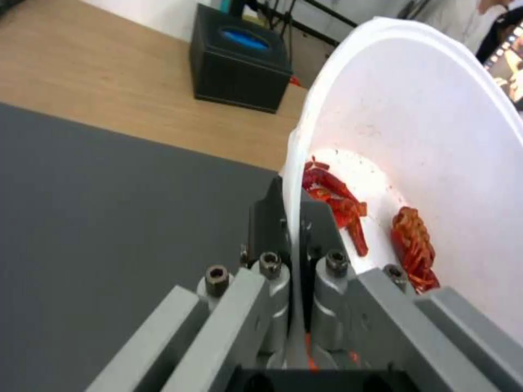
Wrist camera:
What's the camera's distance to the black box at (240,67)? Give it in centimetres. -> 53.6 centimetres
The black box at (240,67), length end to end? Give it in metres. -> 0.220 metres
